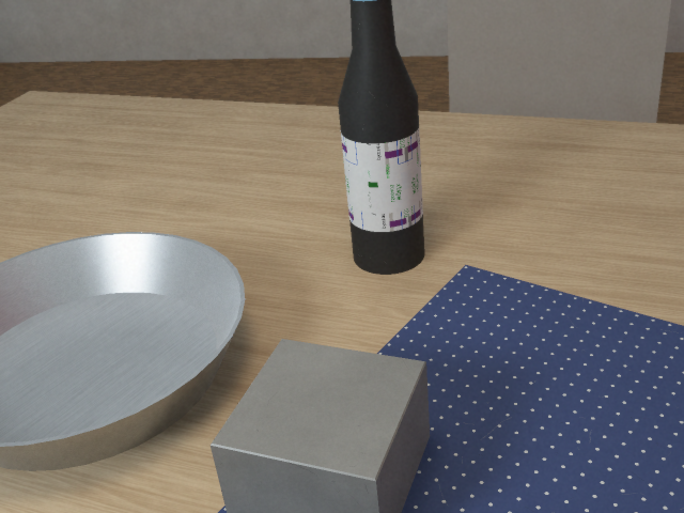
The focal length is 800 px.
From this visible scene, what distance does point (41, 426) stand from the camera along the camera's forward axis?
520 mm

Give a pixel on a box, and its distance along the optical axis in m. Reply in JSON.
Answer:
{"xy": [325, 433], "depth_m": 0.412}

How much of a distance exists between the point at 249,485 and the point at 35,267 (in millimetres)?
313

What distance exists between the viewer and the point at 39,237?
0.752 m

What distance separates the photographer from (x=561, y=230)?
26.63 inches

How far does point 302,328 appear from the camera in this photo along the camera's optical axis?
59.2 centimetres

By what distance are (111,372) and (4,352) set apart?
0.313 ft

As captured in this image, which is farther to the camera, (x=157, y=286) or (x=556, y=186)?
(x=556, y=186)

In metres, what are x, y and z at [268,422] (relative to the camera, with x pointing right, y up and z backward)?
(-0.039, -0.088, -0.423)

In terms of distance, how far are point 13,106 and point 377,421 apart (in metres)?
0.862

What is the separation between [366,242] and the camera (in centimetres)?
63.3

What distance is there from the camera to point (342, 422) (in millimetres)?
418

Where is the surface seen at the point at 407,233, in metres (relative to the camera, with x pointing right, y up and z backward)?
(0.052, 0.018, -0.628)

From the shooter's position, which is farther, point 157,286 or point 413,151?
point 157,286

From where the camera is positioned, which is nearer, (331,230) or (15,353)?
(15,353)

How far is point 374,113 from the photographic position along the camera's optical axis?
571mm

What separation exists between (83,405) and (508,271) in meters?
0.332

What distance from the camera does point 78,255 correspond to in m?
0.647
